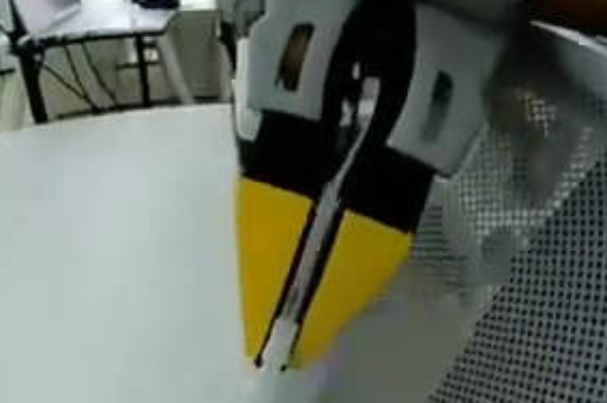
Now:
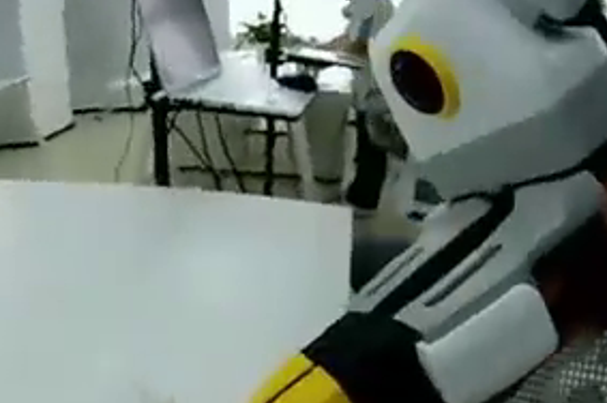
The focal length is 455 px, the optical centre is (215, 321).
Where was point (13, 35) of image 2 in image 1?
out of view
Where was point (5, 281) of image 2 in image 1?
out of view
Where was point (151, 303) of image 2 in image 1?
[52, 229]
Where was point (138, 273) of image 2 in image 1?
[35, 207]
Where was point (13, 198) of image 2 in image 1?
out of view
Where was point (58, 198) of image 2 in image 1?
out of view
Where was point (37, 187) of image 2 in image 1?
out of view
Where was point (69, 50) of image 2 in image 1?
out of view
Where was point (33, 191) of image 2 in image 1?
out of view
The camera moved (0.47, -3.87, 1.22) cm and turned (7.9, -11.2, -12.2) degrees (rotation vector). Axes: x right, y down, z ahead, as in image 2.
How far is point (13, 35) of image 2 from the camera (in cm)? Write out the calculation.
Same point in image 1: out of view, so can't triangulate
Depth by eye ≈ 334.8 cm
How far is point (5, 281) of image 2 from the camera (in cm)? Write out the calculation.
Same point in image 1: out of view, so can't triangulate
Depth by eye ≈ 57.0 cm
